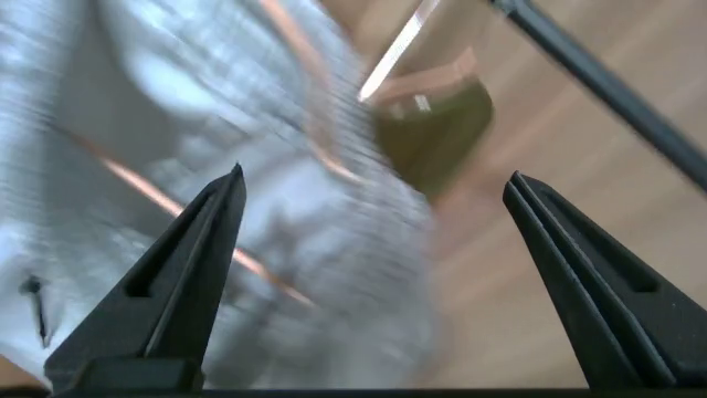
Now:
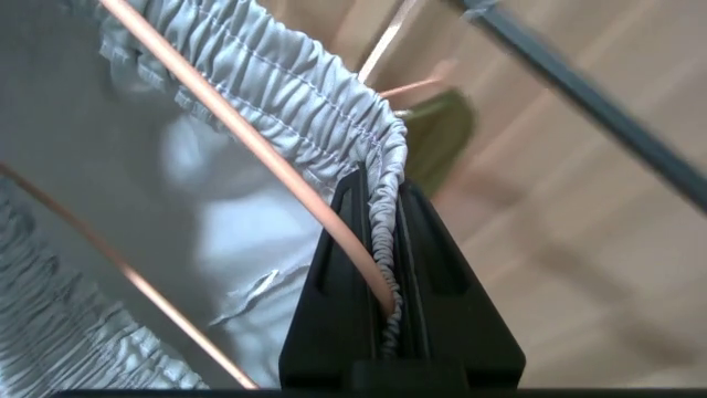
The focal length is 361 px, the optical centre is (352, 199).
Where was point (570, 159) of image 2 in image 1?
[589, 159]
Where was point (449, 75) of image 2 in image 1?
[470, 70]
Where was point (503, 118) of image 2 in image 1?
[523, 115]
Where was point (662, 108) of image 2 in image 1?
[687, 111]
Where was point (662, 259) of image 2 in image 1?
[677, 264]
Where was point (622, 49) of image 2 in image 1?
[650, 48]
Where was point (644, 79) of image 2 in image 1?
[671, 80]
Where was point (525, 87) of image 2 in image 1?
[547, 85]
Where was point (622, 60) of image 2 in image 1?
[649, 60]
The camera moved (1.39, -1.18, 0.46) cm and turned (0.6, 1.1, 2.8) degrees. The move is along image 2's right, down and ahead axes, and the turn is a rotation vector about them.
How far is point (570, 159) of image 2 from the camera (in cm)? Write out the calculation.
In image 1: (589, 159)
Lens distortion: small
With the camera's turn undone = (589, 159) rotated by (-0.6, -1.1, -2.8) degrees = (577, 152)
Shift in x = 577 - 570 = 7 px, too small to triangulate
Depth by eye ≈ 59.9 cm
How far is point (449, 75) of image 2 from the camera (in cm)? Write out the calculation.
In image 1: (470, 70)
Lens distortion: small
With the camera's turn undone = (470, 70) rotated by (-0.6, -1.1, -2.8) degrees = (456, 70)
Shift in x = 456 - 449 = 7 px, too small to triangulate
Depth by eye ≈ 61.5 cm
